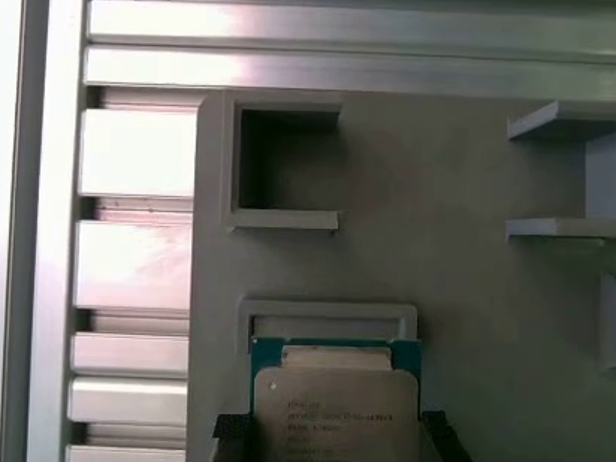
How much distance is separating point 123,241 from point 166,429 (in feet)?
0.225

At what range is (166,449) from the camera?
211mm

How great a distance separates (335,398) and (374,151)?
88mm

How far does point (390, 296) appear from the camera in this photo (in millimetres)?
205

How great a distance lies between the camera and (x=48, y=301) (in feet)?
0.690

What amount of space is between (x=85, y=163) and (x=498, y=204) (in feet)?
0.478

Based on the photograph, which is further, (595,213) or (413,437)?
(595,213)

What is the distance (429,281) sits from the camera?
0.205 meters

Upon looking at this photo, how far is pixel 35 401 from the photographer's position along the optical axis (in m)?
0.211

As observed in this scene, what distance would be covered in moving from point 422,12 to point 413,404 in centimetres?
13.7

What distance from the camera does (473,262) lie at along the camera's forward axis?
205 millimetres

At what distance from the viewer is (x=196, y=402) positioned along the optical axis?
203mm

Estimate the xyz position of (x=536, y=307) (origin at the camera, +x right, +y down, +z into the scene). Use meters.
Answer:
(0.078, 0.026, 0.206)

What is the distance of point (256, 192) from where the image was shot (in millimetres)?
194

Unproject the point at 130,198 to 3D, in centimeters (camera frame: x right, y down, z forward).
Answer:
(-6.3, -1.2, 21.1)

